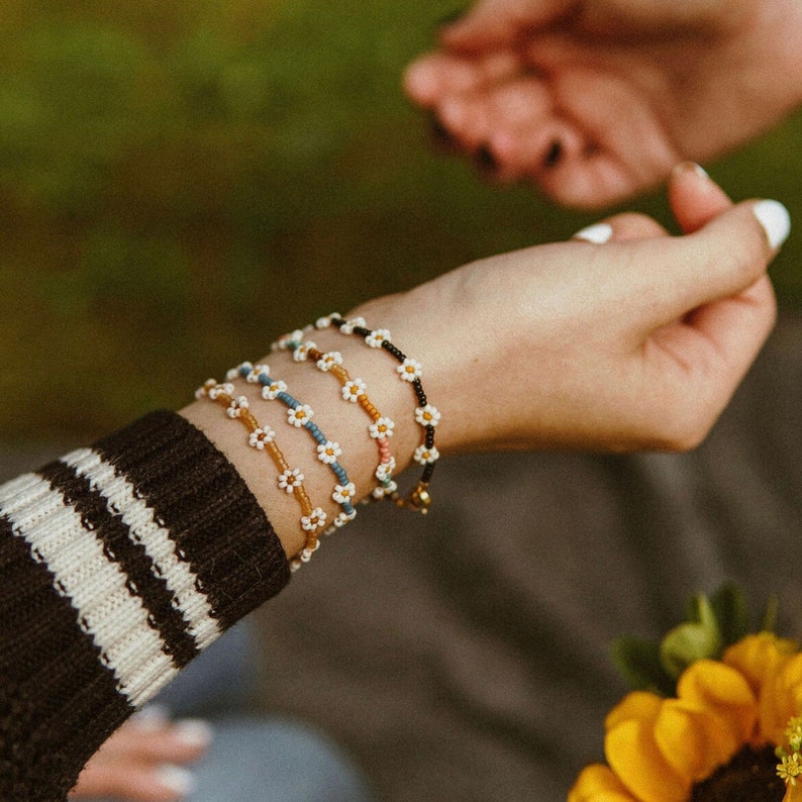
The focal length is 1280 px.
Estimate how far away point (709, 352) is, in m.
0.464
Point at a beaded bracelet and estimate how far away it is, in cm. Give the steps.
Location: (420, 411)
Edges: (362, 318), (430, 504)
Size in the image = √((430 - 362)² + (504 - 318)²) = 198 px
Real size ≈ 6.6 cm
Distance from the camera = focal length · real size / size in the image = 1280 · 6.6 / 198 = 42.7 cm
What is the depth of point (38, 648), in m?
0.359
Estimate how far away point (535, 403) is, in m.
0.450
